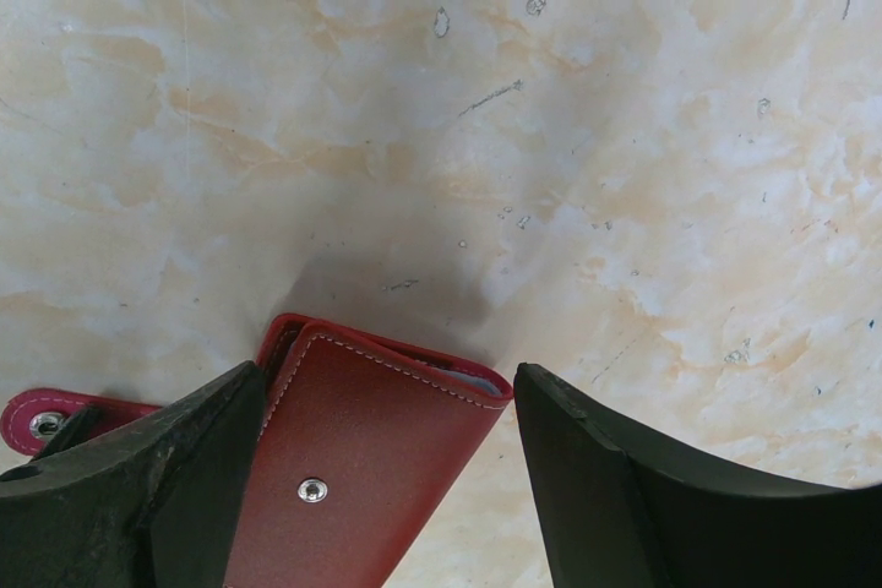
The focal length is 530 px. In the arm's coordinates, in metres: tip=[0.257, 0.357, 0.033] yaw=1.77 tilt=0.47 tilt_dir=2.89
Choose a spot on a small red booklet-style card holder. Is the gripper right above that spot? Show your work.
Small red booklet-style card holder: pixel (384, 409)
Spot straight below the gripper: (390, 370)
Offset right in the picture ≈ -0.002 m
Offset up in the picture ≈ -0.011 m
Picture right, in the arm's axes = (cos(yaw), sin(yaw)) = (cos(1.77), sin(1.77)) = (-0.198, 0.980)
Picture up, in the arm's axes = (-sin(yaw), cos(yaw)) = (-0.980, -0.198)
Move = offset right × picture right + offset up × picture up = -0.002 × (-0.198, 0.980) + (-0.011) × (-0.980, -0.198) = (0.011, 0.000) m
Goal = tip + move = (0.257, 0.357) + (0.011, 0.000) = (0.268, 0.357) m
Distance to move = √(0.011² + 0.000²) = 0.011 m
Lined up (within 0.02 m)? 0.011 < 0.02, so yes
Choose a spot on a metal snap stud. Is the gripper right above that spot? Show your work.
Metal snap stud: pixel (311, 490)
Spot straight below the gripper: (390, 370)
Offset right in the picture ≈ -0.024 m
Offset up in the picture ≈ -0.039 m
Picture right, in the arm's axes = (cos(yaw), sin(yaw)) = (cos(1.77), sin(1.77)) = (-0.198, 0.980)
Picture up, in the arm's axes = (-sin(yaw), cos(yaw)) = (-0.980, -0.198)
Move = offset right × picture right + offset up × picture up = -0.024 × (-0.198, 0.980) + (-0.039) × (-0.980, -0.198) = (0.043, -0.016) m
Goal = tip + move = (0.257, 0.357) + (0.043, -0.016) = (0.300, 0.341) m
Distance to move = √(0.043² + (-0.016)²) = 0.046 m
Lined up (within 0.02 m)? 0.046 ≥ 0.02, so no
